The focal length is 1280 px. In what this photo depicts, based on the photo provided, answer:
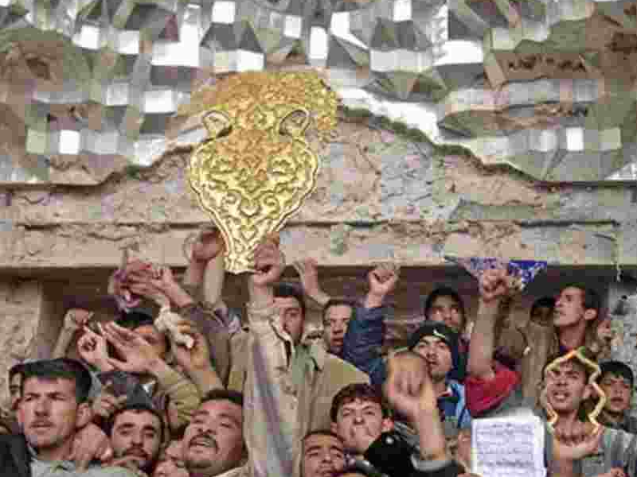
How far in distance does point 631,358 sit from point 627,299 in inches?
15.2

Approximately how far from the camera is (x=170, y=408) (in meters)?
4.94

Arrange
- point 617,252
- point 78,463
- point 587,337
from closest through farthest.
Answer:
1. point 78,463
2. point 587,337
3. point 617,252

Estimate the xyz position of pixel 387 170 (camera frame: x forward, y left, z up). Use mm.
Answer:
(7481, -403, 399)

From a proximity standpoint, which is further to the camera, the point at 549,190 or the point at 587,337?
the point at 549,190

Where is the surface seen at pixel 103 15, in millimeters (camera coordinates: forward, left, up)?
(7425, 1256, 1303)

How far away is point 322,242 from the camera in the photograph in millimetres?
7416

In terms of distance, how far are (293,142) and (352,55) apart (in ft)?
10.6

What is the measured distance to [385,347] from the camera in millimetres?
7514

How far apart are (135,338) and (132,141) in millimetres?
3039

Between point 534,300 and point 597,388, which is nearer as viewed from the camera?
point 597,388

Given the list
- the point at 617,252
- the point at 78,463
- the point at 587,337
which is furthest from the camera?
the point at 617,252

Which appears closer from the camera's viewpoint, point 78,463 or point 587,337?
point 78,463

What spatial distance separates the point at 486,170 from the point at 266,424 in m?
4.00

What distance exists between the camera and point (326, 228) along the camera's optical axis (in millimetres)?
7448

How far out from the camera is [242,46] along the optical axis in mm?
7652

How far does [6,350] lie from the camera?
750cm

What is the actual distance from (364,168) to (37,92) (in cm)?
199

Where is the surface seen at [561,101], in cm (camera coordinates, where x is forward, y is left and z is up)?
(731, -139, 78)

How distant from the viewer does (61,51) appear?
740cm

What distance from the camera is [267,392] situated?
3.73m

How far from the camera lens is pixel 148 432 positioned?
14.7 feet

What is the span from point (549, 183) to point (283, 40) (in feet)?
5.84
